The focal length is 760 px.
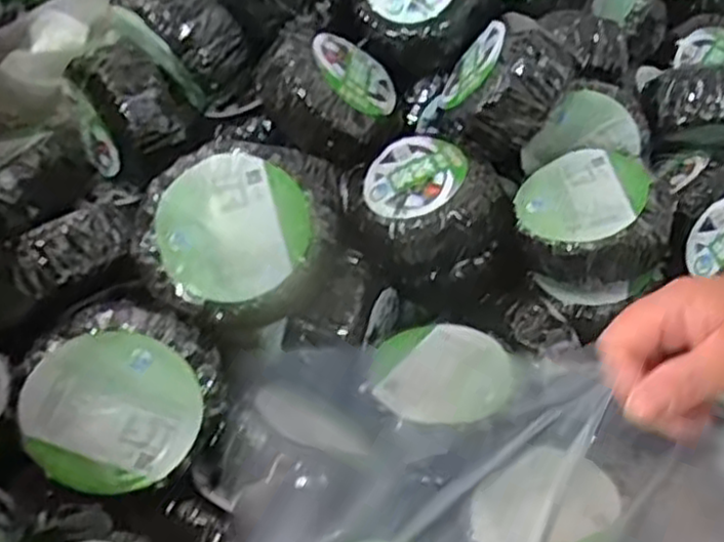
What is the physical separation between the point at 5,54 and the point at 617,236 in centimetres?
87.2

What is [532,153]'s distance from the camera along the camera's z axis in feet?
3.58

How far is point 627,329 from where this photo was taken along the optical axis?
1.093 ft

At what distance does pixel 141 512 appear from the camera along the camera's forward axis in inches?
33.69

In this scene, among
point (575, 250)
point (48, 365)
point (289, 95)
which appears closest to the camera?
point (48, 365)

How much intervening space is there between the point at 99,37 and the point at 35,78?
107mm

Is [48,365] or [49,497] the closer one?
[48,365]

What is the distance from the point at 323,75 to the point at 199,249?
11.45 inches

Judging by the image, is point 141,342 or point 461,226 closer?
point 141,342

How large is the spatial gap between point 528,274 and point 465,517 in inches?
13.89

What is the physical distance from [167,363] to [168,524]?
178 mm

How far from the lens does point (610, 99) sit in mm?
1003

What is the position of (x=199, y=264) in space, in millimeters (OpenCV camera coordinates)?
(-170, -6, 867)

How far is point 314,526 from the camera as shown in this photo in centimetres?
79.8

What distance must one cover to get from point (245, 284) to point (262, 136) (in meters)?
0.30

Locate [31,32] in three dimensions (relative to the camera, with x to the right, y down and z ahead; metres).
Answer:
(-0.446, -0.330, 1.157)

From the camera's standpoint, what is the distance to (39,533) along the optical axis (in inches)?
33.16

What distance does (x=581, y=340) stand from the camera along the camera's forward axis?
937 mm

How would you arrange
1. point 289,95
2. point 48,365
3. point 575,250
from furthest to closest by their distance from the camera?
point 289,95, point 575,250, point 48,365

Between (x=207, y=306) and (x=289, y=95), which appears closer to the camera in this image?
(x=207, y=306)

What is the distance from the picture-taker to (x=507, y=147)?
1.00 meters

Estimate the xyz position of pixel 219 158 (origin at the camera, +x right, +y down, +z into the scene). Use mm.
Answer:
(-151, -124, 882)

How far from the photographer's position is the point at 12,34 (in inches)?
45.44
